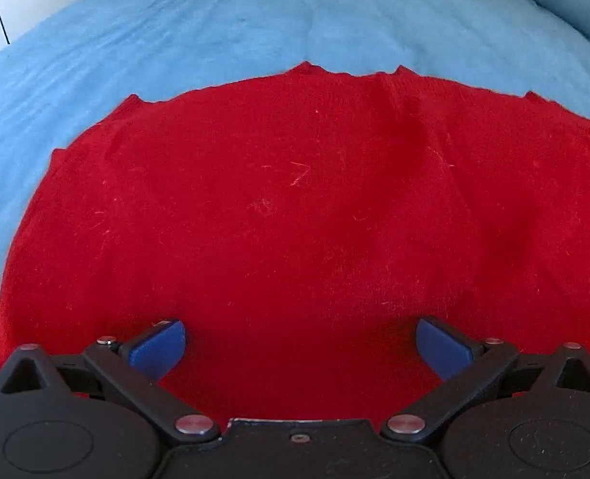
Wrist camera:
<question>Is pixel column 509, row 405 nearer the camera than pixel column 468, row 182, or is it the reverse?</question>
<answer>Pixel column 509, row 405.</answer>
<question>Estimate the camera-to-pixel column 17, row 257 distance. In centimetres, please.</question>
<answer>That's 13.7cm.</answer>
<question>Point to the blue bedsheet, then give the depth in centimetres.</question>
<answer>column 256, row 17, 38.4cm</answer>
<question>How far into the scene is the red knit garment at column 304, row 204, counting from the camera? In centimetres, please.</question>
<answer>Roughly 15.5cm from the viewpoint.</answer>
